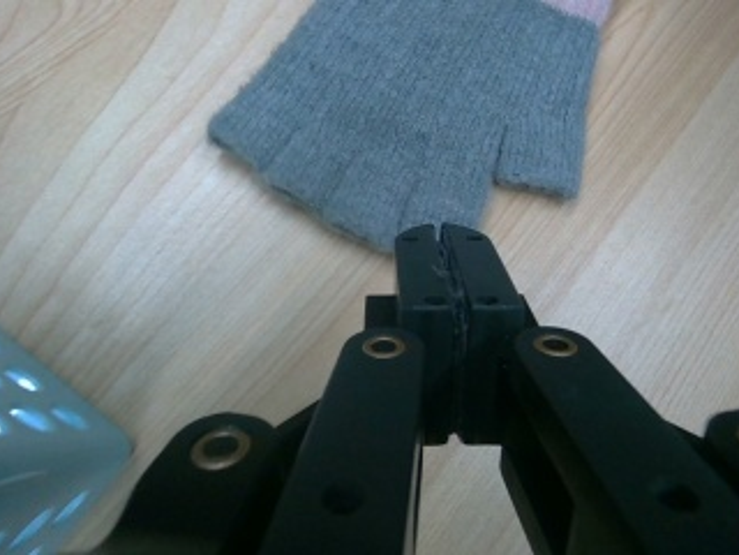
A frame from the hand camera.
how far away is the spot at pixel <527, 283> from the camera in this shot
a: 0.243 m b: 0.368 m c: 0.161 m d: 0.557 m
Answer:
c
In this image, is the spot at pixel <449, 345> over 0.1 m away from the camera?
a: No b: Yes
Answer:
a
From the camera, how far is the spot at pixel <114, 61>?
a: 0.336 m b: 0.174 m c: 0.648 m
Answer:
b
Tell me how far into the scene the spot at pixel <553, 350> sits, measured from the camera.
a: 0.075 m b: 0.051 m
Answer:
a
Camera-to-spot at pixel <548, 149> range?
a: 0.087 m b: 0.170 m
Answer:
b
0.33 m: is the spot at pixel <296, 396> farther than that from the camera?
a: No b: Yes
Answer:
a
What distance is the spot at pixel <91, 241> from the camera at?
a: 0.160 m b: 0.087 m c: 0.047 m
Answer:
a
